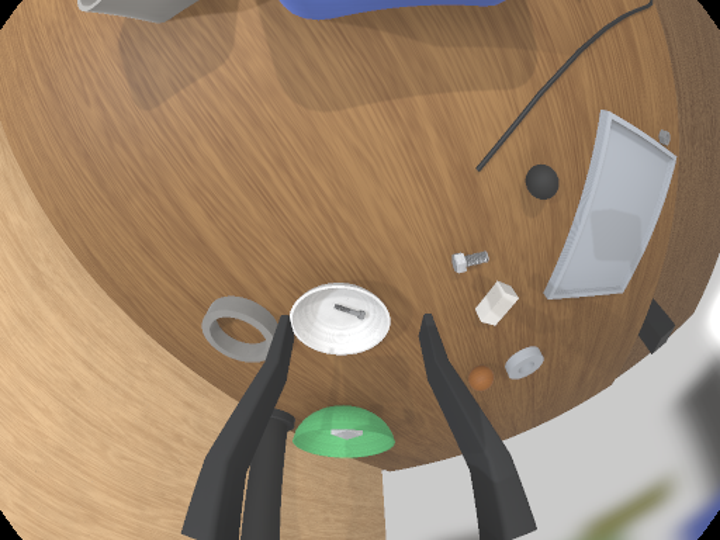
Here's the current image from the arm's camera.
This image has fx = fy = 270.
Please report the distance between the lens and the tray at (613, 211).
22.7cm
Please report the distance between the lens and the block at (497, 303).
27.8cm
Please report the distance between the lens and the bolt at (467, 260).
25.5cm
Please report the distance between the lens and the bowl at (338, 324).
31.4cm
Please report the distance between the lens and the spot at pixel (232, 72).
15.8cm
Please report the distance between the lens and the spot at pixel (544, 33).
13.0cm
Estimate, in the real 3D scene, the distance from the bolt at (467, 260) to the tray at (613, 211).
22.5cm
